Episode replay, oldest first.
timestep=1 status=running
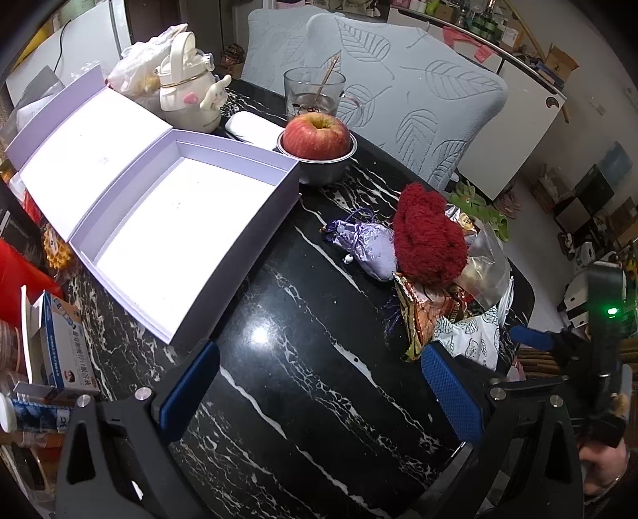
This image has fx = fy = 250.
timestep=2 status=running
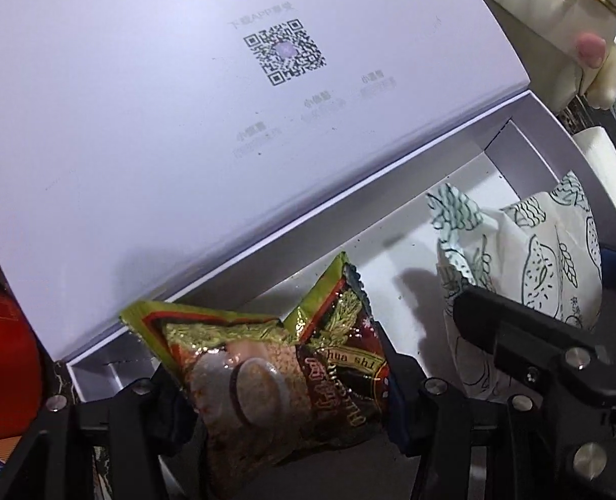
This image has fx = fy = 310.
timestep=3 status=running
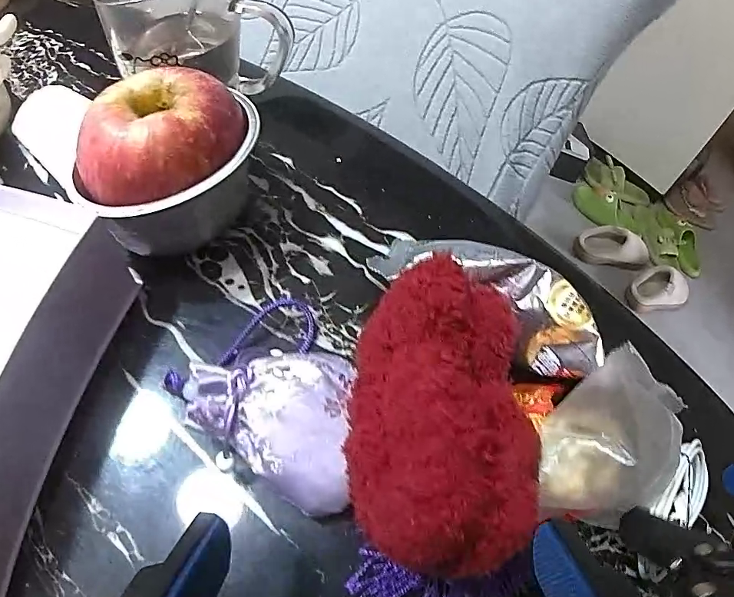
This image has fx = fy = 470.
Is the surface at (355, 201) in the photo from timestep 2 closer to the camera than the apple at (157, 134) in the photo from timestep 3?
yes
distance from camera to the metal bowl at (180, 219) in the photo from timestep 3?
199 millimetres
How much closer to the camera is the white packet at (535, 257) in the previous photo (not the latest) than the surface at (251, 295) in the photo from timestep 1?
151 millimetres
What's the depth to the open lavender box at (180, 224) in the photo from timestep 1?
265 millimetres
